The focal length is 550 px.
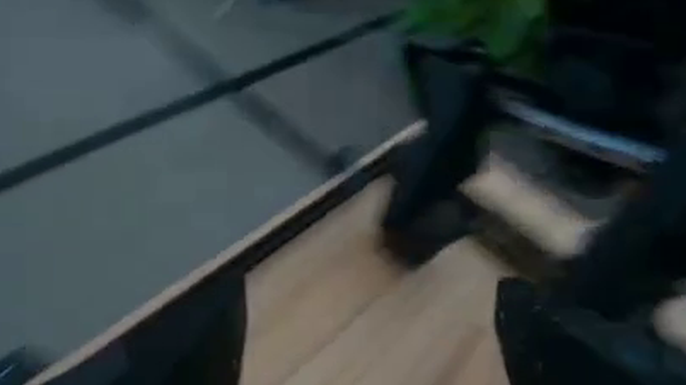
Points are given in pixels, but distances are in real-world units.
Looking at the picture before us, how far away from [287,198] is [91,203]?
631mm

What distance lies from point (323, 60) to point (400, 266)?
1996 mm

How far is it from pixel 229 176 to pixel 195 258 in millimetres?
376

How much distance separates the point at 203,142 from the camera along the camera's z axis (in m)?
2.00

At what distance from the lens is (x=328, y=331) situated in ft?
2.08

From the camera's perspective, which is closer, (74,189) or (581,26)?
(581,26)

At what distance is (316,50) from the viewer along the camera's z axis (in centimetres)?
262.6

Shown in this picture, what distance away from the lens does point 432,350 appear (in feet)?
2.15

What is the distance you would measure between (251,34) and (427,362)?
221.2 cm

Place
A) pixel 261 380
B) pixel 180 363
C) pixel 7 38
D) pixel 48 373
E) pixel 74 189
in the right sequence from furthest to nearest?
pixel 7 38, pixel 74 189, pixel 261 380, pixel 48 373, pixel 180 363

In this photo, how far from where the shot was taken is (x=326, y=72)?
2527 mm

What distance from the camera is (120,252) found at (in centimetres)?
157.8

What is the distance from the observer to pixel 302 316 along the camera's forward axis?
25.23 inches

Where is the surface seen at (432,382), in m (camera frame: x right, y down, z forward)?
(0.102, 0.218, 0.627)

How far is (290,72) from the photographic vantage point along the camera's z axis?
245.5 cm

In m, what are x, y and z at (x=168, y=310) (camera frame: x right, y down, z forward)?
(-0.188, 0.128, 0.585)

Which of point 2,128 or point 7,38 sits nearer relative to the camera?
point 2,128

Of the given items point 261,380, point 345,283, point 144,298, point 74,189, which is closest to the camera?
point 261,380

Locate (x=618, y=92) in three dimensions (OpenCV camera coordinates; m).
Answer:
(0.106, -0.038, 0.216)

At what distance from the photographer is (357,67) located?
102.88 inches

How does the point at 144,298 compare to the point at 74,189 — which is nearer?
the point at 144,298

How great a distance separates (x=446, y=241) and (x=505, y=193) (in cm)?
25.8

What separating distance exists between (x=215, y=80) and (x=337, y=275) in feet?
5.73
